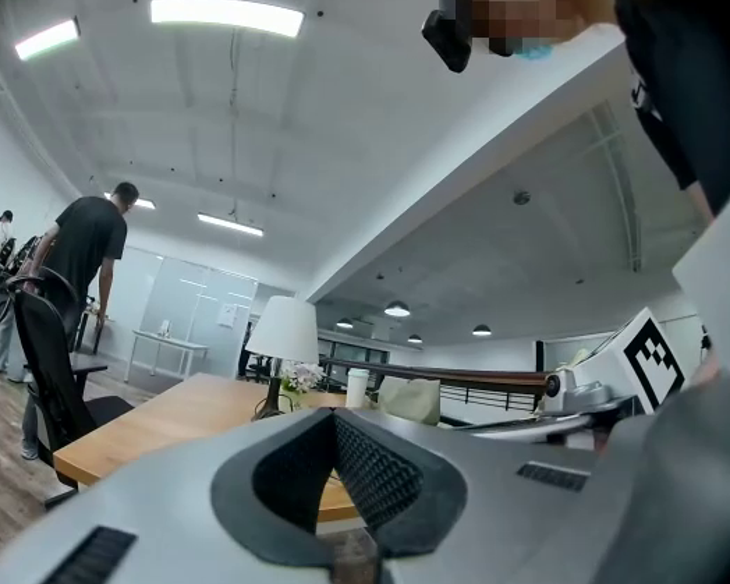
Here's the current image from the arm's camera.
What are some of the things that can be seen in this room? desk, office chair, table lamp, flowers, paper cup, people
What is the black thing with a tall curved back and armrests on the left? an office chair
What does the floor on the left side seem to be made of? It seems to be made of wood or wood-look planks.
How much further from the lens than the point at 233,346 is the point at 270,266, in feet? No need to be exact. 3 ft
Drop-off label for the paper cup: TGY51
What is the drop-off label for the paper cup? TGY51
